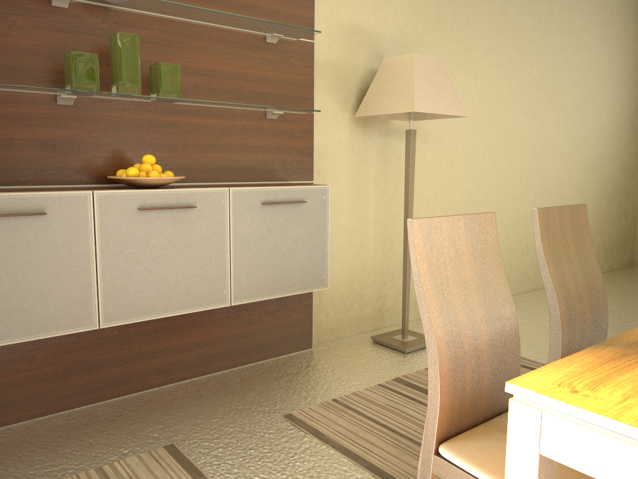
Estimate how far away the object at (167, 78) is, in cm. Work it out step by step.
Opposite edges: (165, 62), (165, 97)
Actual size: about 16.0 cm
Size in the image = 97 - 62 = 35 px
Focal length: about 550 px
Distance from the camera = focal length * actual size / size in the image = 550 * 16.0 / 35 = 251.4 cm
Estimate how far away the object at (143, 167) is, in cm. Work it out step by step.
Opposite edges: (115, 172), (173, 172)
Actual size: about 25.9 cm
Size in the image = 173 - 115 = 58 px
Distance from the camera = focal length * actual size / size in the image = 550 * 25.9 / 58 = 245.6 cm
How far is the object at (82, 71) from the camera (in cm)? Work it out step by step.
Opposite edges: (81, 51), (81, 90)
Actual size: about 16.1 cm
Size in the image = 90 - 51 = 39 px
Distance from the camera = focal length * actual size / size in the image = 550 * 16.1 / 39 = 227.1 cm
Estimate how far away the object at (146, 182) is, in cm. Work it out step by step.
Opposite edges: (107, 178), (184, 178)
Actual size: about 34.8 cm
Size in the image = 184 - 107 = 77 px
Distance from the camera = focal length * actual size / size in the image = 550 * 34.8 / 77 = 248.6 cm
